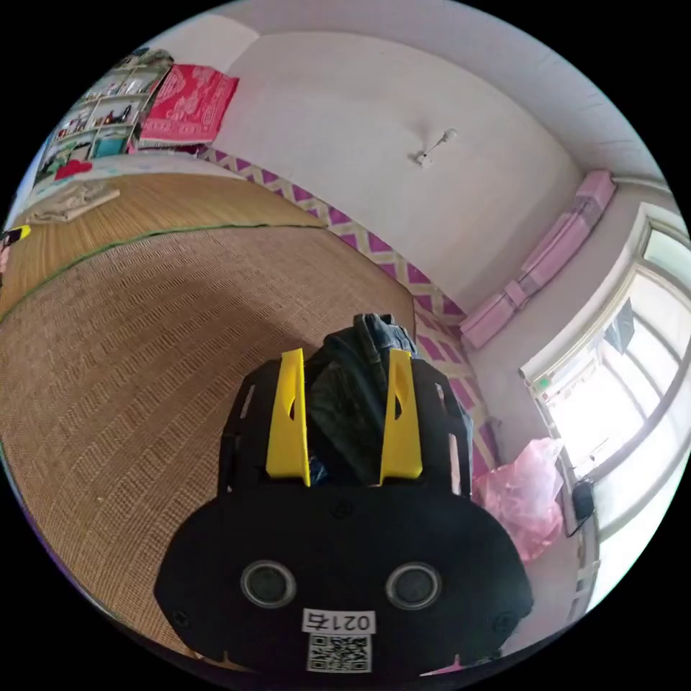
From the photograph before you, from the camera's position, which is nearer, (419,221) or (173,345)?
(173,345)

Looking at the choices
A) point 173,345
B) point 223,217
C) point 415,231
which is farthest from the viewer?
point 415,231

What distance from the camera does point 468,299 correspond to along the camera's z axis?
2.26 meters

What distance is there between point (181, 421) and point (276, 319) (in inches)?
20.26

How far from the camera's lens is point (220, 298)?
649 mm

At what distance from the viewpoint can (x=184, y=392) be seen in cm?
39.1

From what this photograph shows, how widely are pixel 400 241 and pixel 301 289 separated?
5.442ft

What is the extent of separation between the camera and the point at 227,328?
59.4 cm

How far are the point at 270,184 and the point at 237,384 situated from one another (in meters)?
2.77

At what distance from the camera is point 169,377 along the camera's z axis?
385 mm

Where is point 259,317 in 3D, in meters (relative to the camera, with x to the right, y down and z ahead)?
(-0.331, -0.124, 0.716)

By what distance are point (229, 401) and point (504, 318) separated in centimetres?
277.6

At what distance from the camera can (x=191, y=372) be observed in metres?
0.44

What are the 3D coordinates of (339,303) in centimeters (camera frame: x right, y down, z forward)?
(-4.7, -27.0, 115.6)

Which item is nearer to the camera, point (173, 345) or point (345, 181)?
point (173, 345)

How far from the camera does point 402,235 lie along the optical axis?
2.06 m

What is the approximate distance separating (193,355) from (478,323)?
2677 millimetres

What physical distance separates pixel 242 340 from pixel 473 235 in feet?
8.42

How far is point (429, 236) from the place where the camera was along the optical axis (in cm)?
200.0

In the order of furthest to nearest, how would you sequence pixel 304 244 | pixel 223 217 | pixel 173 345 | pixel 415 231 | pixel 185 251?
pixel 415 231 → pixel 304 244 → pixel 223 217 → pixel 185 251 → pixel 173 345

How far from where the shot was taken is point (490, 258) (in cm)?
194.6

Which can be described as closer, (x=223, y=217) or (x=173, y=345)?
(x=173, y=345)

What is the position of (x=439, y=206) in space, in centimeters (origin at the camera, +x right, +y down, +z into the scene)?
(103.1, -160.4, 180.8)
